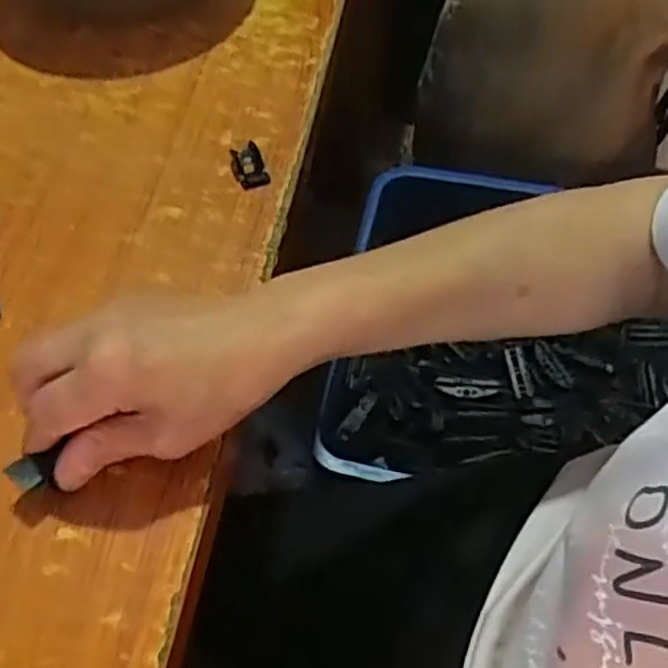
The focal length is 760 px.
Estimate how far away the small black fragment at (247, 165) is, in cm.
49.5
